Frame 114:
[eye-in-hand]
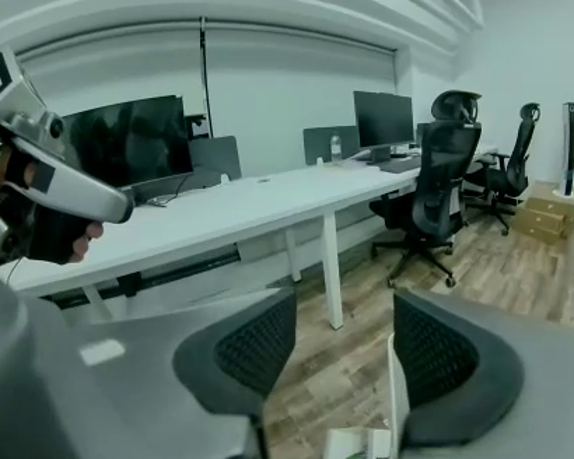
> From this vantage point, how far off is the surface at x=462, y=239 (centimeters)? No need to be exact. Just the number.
145
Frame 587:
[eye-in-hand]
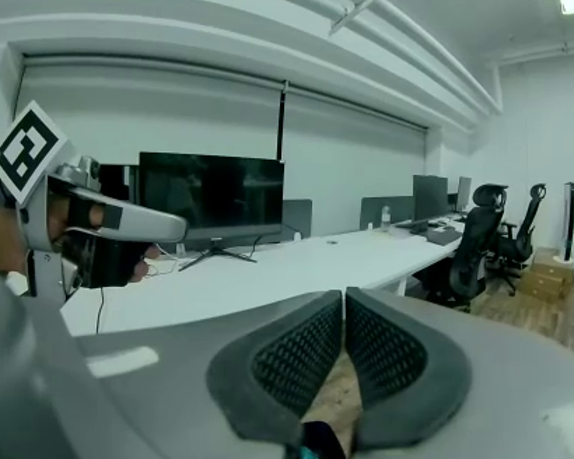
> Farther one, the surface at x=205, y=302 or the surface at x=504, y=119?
surface at x=504, y=119
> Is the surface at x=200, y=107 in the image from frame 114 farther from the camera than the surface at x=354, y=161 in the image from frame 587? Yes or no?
No.
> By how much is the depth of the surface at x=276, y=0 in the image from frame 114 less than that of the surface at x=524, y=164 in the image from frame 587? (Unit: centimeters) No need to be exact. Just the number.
61
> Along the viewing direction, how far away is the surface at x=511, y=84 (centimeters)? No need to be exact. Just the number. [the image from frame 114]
106
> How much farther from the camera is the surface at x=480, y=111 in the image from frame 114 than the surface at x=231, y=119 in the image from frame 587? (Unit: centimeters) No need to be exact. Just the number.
30
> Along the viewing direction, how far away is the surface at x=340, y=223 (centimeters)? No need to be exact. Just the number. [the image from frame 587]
170
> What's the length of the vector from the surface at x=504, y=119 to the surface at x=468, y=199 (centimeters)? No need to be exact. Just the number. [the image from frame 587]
125
